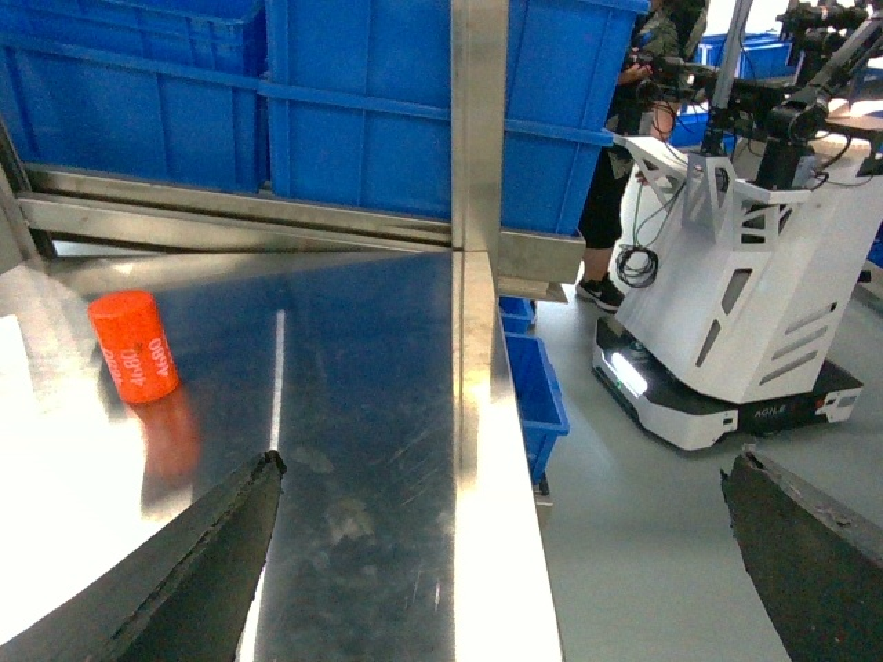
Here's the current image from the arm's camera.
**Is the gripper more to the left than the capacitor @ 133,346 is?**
no

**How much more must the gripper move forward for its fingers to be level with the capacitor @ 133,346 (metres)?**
0.294 metres

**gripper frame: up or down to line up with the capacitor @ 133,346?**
down

